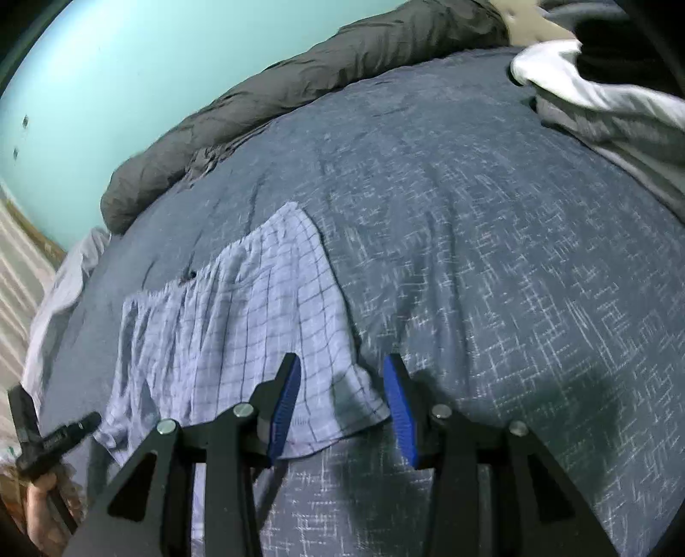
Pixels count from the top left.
Is the surface at (189, 264) or is the surface at (489, 405) the farther one from the camera? Answer in JSON. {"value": "surface at (189, 264)"}
is the surface at (283, 262) nearer to camera compared to the surface at (445, 366)
Answer in JSON. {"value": false}
how far the surface at (454, 140) from the surface at (156, 348)
[meters] Answer in JSON. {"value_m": 0.416}
Quick check: how far is the surface at (189, 329) from the surface at (283, 262) (meters)? Answer in JSON. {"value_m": 0.121}
In three-dimensional space, how far apart are the surface at (445, 366) and the surface at (489, 405) (meters)? Answer in JSON. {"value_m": 0.034}
